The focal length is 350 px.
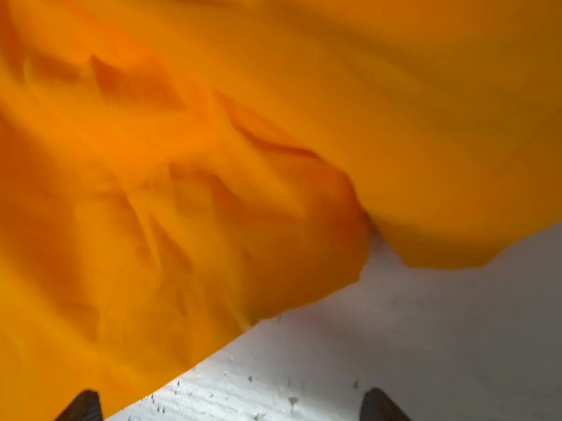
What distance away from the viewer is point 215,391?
0.148 meters

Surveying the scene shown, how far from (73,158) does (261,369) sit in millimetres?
126

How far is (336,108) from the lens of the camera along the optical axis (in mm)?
131

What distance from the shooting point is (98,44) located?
149mm

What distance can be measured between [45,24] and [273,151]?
12.7 cm

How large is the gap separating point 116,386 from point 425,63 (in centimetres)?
18.2

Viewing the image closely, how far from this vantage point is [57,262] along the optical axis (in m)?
0.151

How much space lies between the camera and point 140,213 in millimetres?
150

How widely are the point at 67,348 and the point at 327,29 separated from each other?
17.5cm

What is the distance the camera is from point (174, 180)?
145mm

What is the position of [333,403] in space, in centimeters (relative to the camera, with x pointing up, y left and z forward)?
(-6.9, -1.9, 13.8)

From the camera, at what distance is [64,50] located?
0.151 meters

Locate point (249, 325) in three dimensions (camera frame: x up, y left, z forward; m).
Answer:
(-0.043, 0.014, 0.140)

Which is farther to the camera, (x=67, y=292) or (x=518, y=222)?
(x=67, y=292)

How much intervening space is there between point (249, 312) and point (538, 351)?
0.317ft

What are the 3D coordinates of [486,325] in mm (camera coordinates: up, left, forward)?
(-37, -69, 130)

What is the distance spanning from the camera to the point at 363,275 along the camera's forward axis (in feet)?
0.459

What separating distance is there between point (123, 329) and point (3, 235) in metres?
0.069

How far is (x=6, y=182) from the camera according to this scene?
149mm
